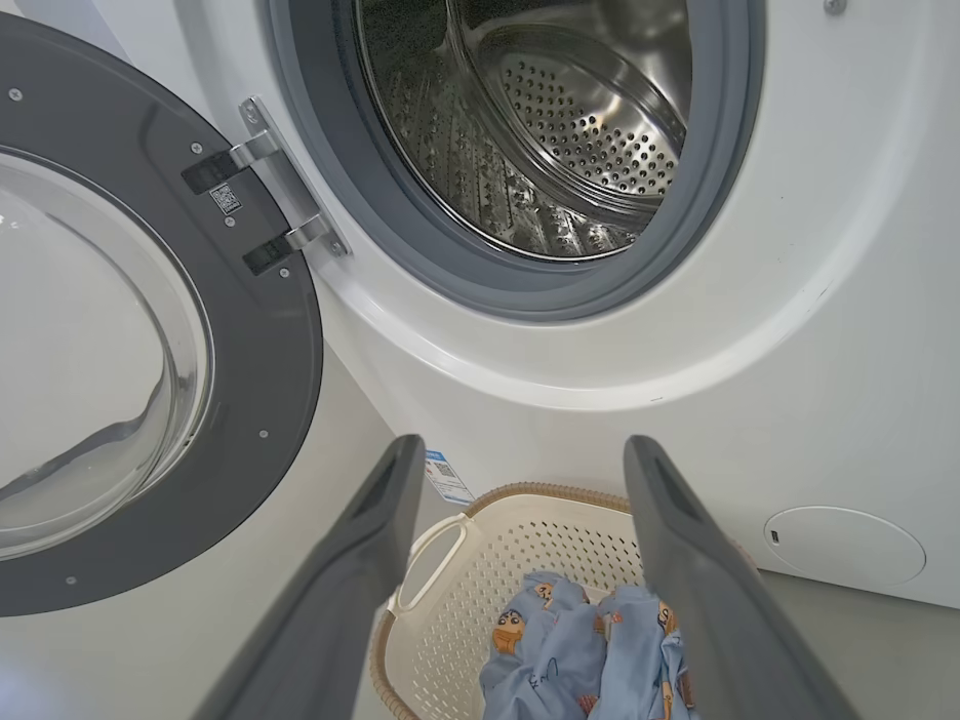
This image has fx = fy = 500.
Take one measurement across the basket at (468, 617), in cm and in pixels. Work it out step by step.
Actual span ≈ 22.5 cm
Endpoints: (381, 699), (601, 494)
Span in pixels = √((601 - 381)² + (699 - 494)²) = 301 px
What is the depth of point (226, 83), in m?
0.364
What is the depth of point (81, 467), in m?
0.358
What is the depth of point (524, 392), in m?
0.419
